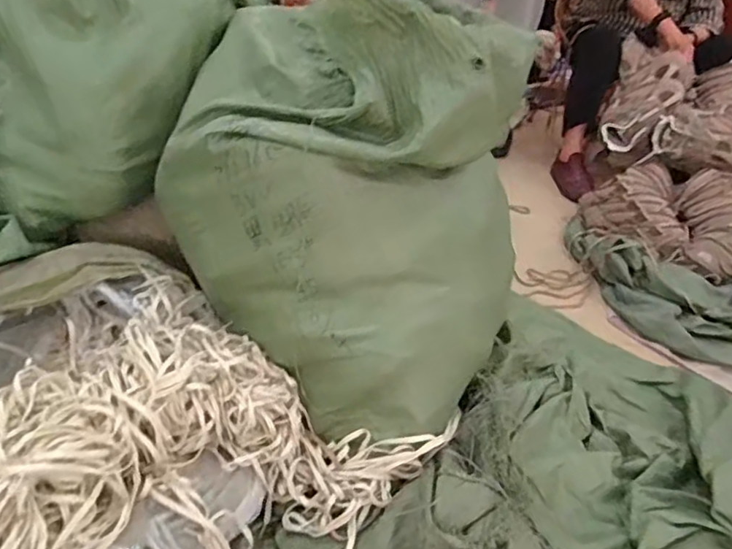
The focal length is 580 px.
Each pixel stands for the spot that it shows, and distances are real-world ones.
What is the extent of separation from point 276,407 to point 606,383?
27.10 inches

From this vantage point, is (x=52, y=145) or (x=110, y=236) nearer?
(x=52, y=145)

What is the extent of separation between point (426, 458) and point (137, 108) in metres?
0.735

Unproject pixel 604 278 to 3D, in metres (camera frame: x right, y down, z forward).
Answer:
(0.589, 0.011, 1.441)

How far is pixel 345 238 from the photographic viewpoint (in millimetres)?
842

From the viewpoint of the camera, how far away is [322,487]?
838mm

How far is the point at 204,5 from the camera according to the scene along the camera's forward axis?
1015 mm

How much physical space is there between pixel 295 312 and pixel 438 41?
0.427 meters

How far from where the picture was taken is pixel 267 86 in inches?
35.62

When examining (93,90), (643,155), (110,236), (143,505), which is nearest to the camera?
(143,505)

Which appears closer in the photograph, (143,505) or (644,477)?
(143,505)

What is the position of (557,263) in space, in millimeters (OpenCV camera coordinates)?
(506, -27, 1544)

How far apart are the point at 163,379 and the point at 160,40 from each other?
1.872 ft

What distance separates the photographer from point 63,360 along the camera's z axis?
94.2 cm

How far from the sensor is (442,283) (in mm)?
921

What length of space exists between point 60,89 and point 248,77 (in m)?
0.301

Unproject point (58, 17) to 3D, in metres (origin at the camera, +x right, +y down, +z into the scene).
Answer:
(-0.493, -0.409, 0.925)

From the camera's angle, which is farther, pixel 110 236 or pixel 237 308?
pixel 110 236

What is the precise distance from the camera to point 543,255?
161.2 cm

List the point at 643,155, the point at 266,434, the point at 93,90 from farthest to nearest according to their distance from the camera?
1. the point at 643,155
2. the point at 93,90
3. the point at 266,434

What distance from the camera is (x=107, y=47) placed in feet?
3.038

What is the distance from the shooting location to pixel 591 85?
2064mm

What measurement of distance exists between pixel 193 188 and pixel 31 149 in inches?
13.62
